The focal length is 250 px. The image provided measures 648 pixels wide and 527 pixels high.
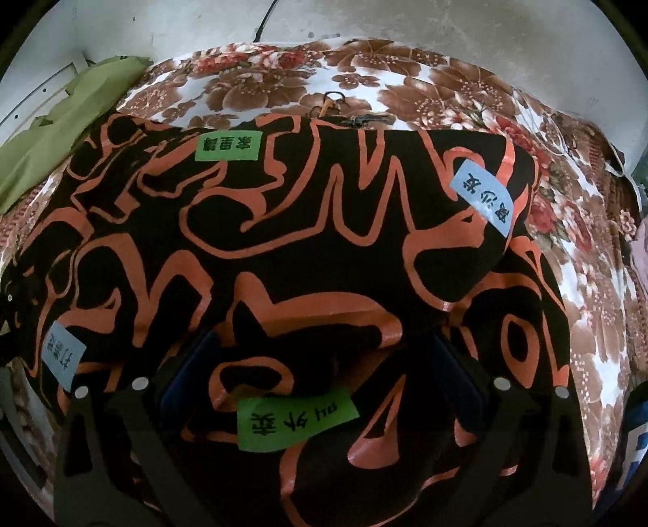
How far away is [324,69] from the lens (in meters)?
0.389

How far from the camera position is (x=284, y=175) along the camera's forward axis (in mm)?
136

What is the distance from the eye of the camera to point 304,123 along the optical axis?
0.156 m

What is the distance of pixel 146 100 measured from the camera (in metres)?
0.353

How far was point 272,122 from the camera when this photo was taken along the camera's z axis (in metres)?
0.156

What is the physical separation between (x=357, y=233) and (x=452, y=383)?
0.080m

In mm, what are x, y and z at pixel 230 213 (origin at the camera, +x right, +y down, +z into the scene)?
(-51, -26, 126)

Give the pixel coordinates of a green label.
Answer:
[296, 418]

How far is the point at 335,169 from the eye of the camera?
0.136 metres

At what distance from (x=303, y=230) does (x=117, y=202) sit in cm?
13.9

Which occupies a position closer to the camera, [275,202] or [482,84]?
[275,202]

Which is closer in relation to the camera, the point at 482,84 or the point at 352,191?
the point at 352,191

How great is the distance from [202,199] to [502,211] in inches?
6.98

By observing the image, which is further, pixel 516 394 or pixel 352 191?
pixel 352 191

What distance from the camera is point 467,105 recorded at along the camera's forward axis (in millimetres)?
345

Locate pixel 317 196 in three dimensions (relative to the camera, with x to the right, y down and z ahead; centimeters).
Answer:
(-0.4, -3.5, 12.9)

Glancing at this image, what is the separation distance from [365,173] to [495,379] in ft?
0.392

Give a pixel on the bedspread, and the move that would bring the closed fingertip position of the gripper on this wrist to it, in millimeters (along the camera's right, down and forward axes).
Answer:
(405,81), offset (154, -378, 234)

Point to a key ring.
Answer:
(332, 99)

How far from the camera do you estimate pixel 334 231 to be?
12.0 cm

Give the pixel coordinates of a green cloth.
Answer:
[53, 142]
